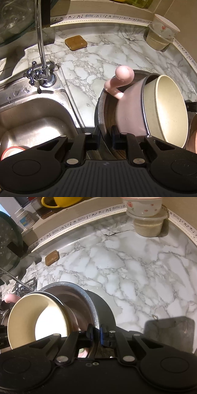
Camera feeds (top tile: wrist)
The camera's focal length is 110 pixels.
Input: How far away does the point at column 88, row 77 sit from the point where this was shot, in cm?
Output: 24.8cm
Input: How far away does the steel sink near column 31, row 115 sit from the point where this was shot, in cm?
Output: 26.8cm
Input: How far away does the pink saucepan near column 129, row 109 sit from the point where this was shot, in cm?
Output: 12.3cm
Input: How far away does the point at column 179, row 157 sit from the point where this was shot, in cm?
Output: 5.2cm
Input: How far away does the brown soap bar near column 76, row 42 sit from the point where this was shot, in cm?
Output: 27.7cm
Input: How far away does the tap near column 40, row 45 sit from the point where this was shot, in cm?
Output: 15.2cm
